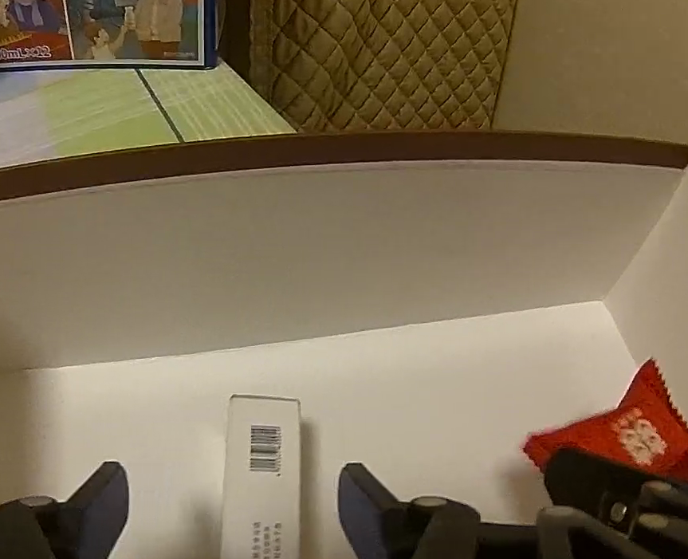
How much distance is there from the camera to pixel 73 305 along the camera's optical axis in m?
0.216

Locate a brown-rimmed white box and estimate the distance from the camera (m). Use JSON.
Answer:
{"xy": [252, 254], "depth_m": 0.223}

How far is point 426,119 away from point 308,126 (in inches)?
7.93

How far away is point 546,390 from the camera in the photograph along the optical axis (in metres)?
0.287

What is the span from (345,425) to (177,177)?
0.132 metres

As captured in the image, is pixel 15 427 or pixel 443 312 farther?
pixel 443 312

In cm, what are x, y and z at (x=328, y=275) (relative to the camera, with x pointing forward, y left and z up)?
(24.5, 0.6, 0.2)

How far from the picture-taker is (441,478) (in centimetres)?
24.9

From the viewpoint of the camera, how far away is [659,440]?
0.550 feet

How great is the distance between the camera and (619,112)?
670mm

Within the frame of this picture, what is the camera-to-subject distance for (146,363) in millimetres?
257

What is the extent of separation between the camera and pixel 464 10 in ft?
2.176

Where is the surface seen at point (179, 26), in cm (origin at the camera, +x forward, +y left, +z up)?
(38.6, 11.0, 18.2)

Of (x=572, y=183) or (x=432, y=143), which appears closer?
(x=432, y=143)

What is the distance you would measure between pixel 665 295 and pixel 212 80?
32.8 centimetres

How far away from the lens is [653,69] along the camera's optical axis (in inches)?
23.84

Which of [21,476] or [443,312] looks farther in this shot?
[443,312]

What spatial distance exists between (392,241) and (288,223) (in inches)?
1.83

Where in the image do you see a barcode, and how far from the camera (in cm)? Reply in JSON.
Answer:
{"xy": [265, 448], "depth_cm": 20.2}

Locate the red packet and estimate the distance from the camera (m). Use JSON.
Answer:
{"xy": [627, 434], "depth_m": 0.171}
